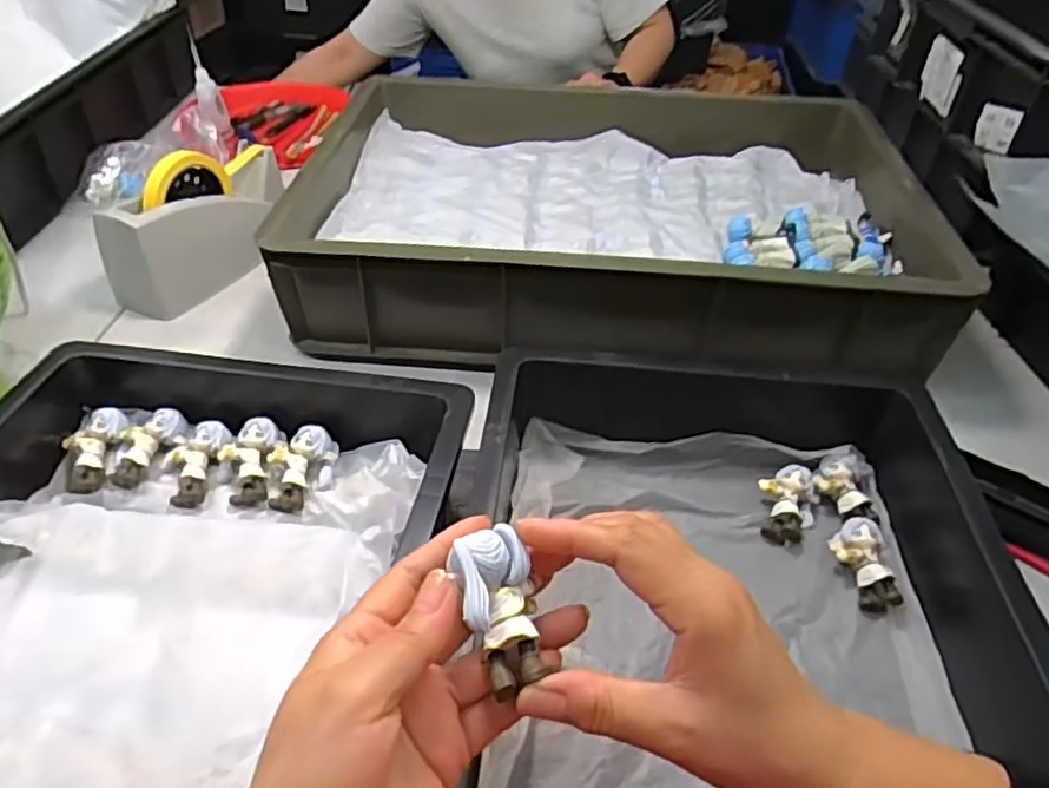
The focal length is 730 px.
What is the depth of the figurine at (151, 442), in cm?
50.0
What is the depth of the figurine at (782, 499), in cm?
53.4
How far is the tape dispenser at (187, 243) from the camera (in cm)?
72.2
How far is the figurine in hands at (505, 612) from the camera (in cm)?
27.5
